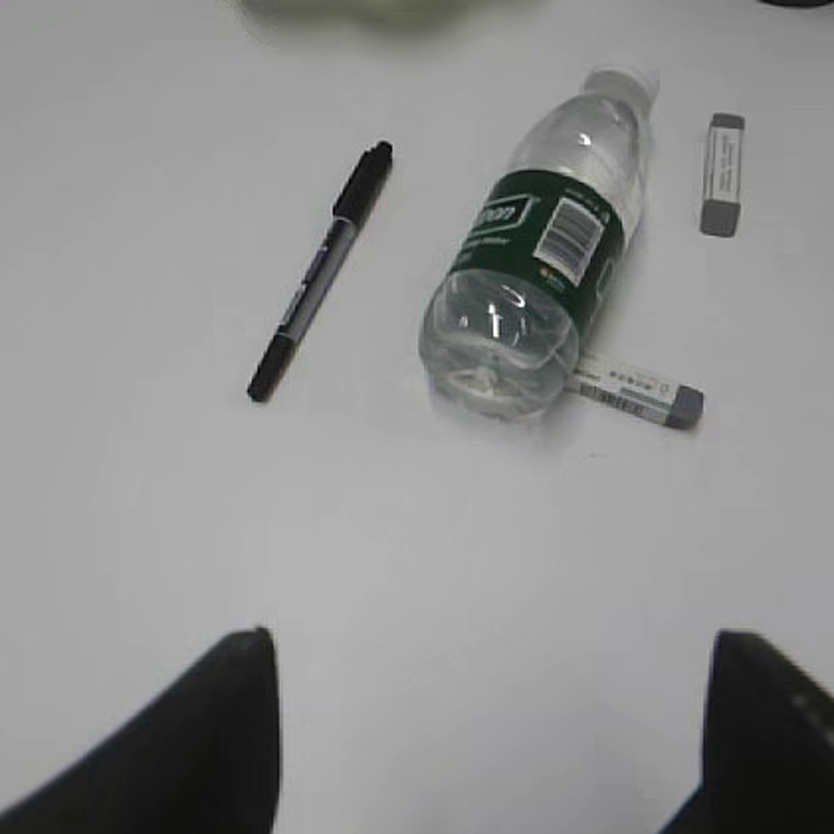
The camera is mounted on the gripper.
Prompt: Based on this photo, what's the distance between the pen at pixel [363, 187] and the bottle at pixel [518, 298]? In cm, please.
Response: 12.0 centimeters

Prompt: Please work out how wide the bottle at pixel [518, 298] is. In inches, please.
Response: 2.1 inches

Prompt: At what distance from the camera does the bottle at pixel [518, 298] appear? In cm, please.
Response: 34.5 centimeters

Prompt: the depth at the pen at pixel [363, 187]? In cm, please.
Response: 42.7 centimeters

